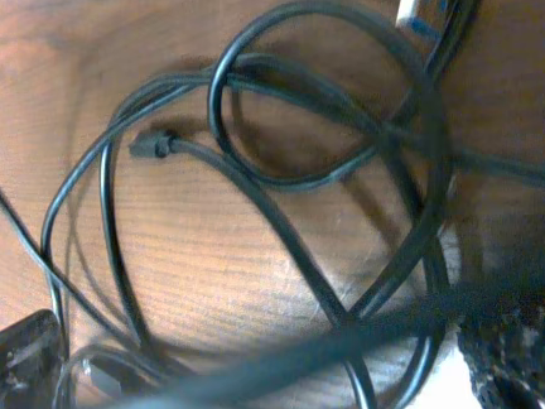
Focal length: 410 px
Going straight from the surface at x=338, y=52 to the small black plug at x=155, y=143 covers 0.08 meters.
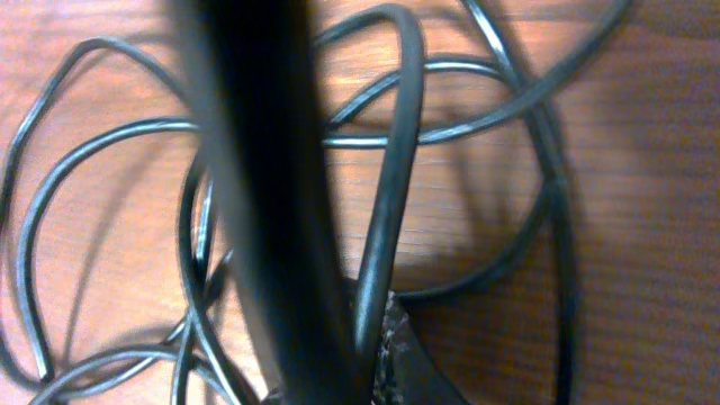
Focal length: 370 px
Going straight from the surface at x=681, y=69 to the surface at x=172, y=170 covers 0.16 meters.
